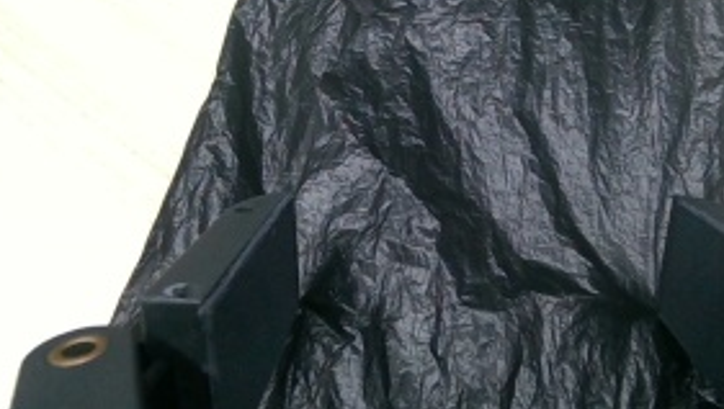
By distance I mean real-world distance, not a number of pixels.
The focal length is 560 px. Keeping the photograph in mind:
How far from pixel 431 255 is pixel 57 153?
8.5 centimetres

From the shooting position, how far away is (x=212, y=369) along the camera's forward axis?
0.068 meters

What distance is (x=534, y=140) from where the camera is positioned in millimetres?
121

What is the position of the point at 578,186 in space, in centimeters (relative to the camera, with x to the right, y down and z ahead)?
(4.6, -0.4, 11.4)

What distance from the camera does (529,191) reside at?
0.376 ft

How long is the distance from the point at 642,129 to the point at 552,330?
0.172 feet

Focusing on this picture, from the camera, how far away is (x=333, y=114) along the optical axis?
0.125 m

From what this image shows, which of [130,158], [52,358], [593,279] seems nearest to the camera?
[52,358]

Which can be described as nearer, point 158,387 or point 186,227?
point 158,387

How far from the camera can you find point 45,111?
0.135m

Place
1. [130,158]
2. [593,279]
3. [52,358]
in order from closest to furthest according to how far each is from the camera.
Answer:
[52,358], [593,279], [130,158]

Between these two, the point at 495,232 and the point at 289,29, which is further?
the point at 289,29

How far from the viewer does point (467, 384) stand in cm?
9.9

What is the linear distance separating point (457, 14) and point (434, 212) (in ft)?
0.189

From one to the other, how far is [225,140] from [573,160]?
0.076m

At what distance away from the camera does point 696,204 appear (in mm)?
77

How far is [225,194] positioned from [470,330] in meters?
0.057

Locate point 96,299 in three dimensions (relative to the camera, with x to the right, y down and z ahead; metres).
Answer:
(-0.049, 0.018, 0.111)

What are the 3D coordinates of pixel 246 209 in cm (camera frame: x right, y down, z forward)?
(-1.7, 0.1, 8.7)

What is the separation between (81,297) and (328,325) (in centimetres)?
5.1

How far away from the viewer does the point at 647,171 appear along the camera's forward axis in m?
0.114

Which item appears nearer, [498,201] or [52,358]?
[52,358]

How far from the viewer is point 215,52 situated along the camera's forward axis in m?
0.141
